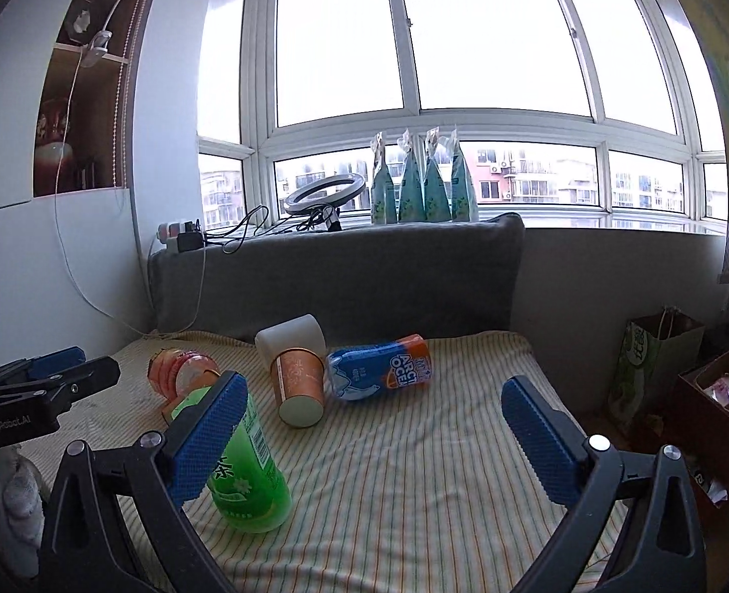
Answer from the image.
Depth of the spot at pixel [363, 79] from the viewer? roughly 110.0 cm
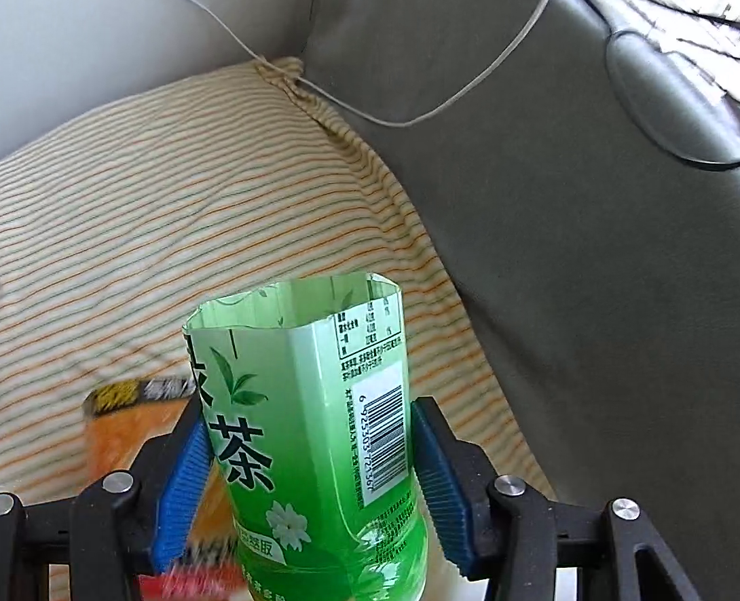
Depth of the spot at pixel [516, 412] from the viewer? roughly 27.8 cm
